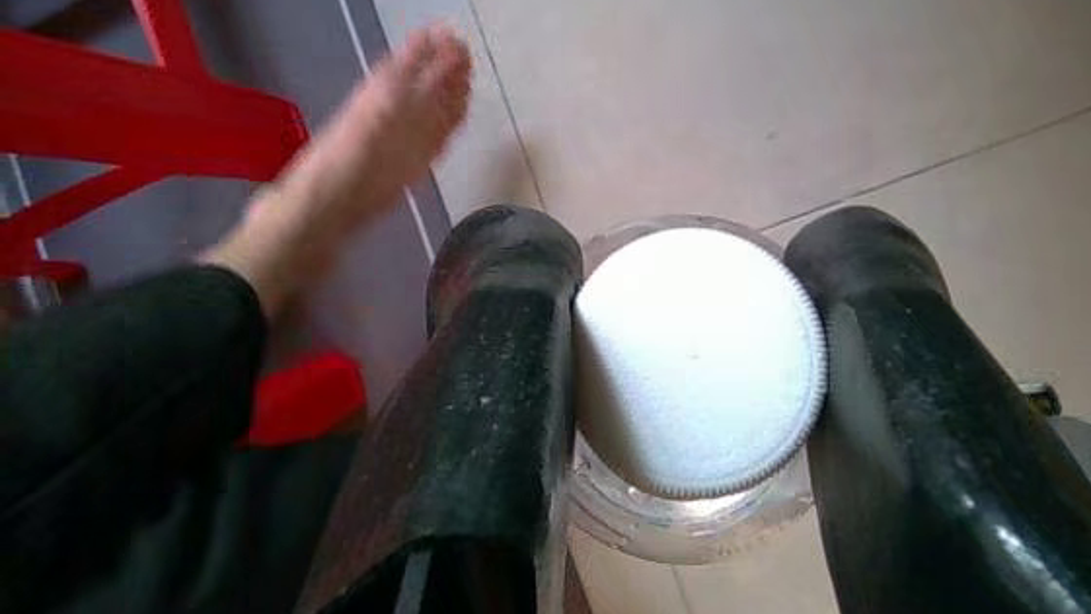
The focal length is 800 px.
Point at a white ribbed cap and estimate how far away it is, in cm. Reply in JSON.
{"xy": [698, 334], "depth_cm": 8.1}
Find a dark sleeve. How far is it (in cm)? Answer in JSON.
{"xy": [127, 383], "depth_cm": 34.6}
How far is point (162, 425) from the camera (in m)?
0.36
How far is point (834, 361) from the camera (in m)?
0.08
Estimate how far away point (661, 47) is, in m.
0.65
